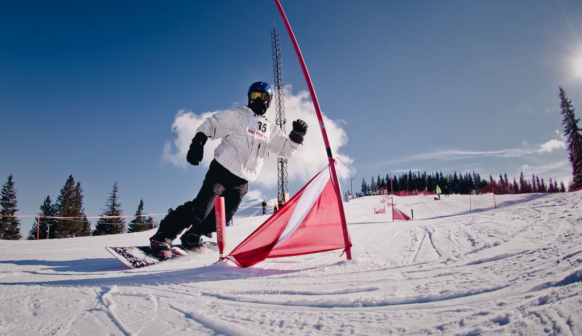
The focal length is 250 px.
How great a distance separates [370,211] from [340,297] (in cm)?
1855

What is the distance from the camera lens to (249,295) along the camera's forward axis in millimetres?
1409

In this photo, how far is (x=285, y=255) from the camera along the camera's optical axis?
228cm

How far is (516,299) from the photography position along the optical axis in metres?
0.98

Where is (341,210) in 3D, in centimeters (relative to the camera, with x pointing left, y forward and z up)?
(-50, 246, -42)

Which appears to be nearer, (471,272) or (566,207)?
(471,272)

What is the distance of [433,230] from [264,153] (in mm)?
2613

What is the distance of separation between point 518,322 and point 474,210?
19.9m

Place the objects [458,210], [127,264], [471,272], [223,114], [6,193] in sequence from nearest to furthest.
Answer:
[471,272]
[127,264]
[223,114]
[458,210]
[6,193]

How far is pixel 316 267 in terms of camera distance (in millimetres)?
2035

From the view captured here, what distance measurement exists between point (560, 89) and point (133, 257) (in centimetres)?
6013

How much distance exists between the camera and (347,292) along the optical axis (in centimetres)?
132

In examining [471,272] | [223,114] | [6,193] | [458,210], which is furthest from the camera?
[6,193]

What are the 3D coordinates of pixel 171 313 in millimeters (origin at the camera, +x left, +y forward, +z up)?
(585, 1204, -713)

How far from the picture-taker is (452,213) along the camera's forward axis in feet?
51.5

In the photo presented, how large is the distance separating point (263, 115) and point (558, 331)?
327 centimetres

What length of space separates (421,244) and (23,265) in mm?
4587

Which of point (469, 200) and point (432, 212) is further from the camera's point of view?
point (469, 200)

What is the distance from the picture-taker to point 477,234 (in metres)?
2.55

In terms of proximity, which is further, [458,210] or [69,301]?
[458,210]

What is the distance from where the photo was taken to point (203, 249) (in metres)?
3.45

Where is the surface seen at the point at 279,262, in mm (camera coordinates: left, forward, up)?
(108, 2395, -920)

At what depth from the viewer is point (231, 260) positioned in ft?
7.45
